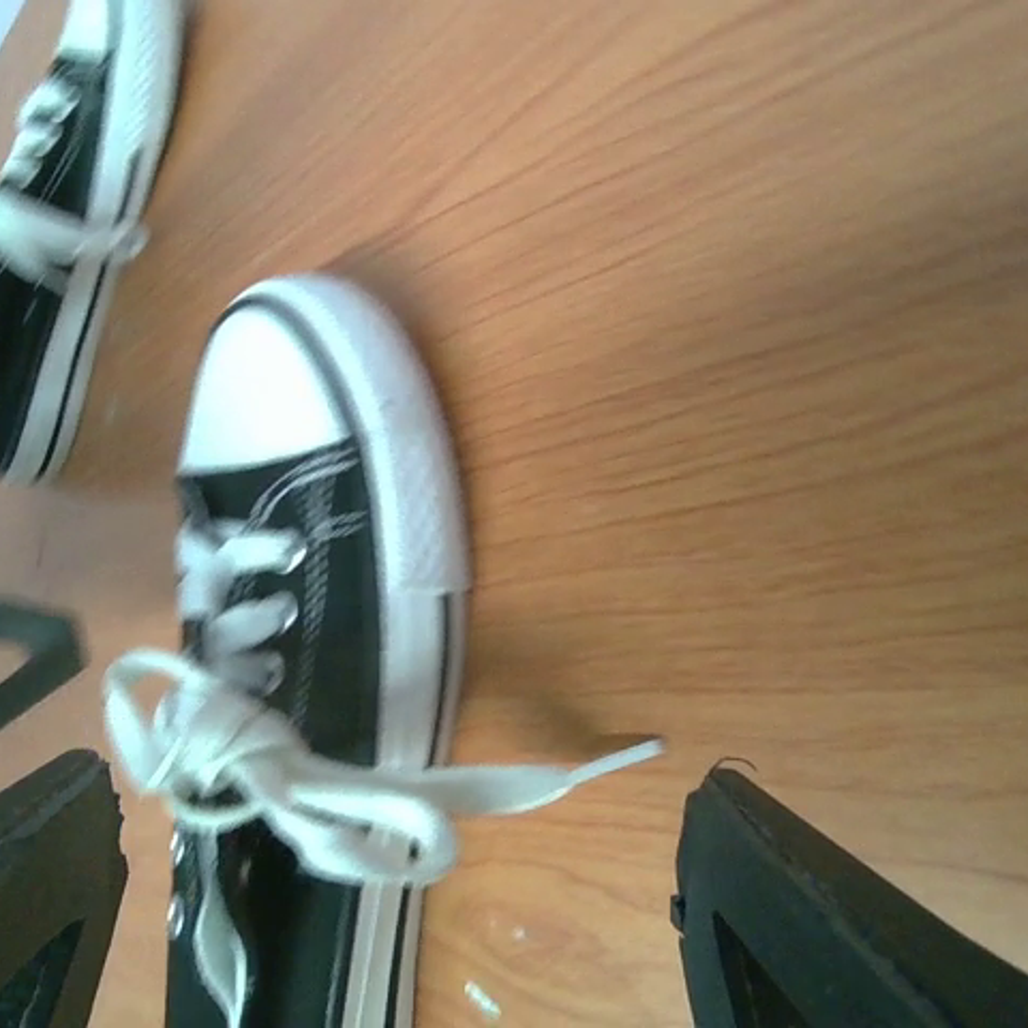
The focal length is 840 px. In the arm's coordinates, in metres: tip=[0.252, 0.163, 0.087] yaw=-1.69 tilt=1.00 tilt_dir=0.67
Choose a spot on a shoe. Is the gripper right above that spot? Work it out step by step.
Shoe: pixel (50, 234)
Spot straight below the gripper: (748, 761)
Error right in the image ≈ -0.268 m
Error up in the image ≈ 0.194 m
Image right, in the arm's axes = (cos(yaw), sin(yaw)) = (cos(-1.69), sin(-1.69)) = (-0.119, -0.993)
Image up, in the arm's axes = (-sin(yaw), cos(yaw)) = (0.993, -0.119)
Move = error right × image right + error up × image up = -0.268 × (-0.119, -0.993) + 0.194 × (0.993, -0.119) = (0.225, 0.243) m
New position = tip + move = (0.252, 0.163) + (0.225, 0.243) = (0.477, 0.406) m
Distance to move = √(0.225² + 0.243²) = 0.331 m
Lined up (within 0.02 m)? 0.331 ≥ 0.02, so no
